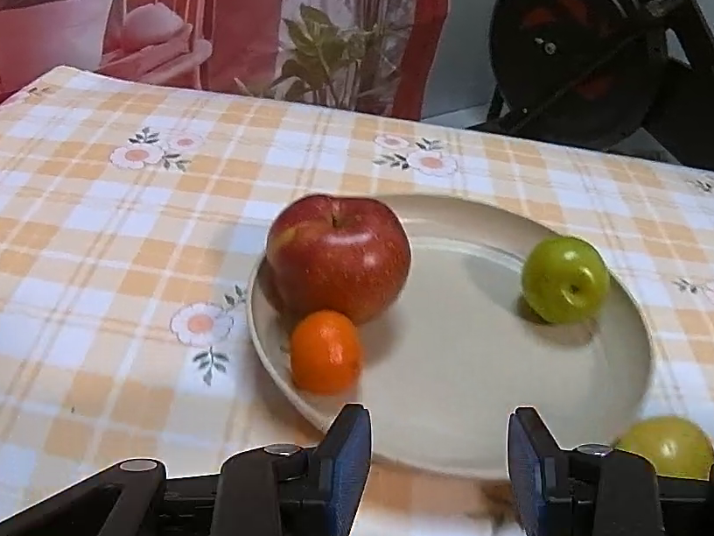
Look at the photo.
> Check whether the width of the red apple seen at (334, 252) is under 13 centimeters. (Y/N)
Y
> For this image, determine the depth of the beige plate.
31.4 centimeters
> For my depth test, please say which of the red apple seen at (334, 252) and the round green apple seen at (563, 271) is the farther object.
the round green apple
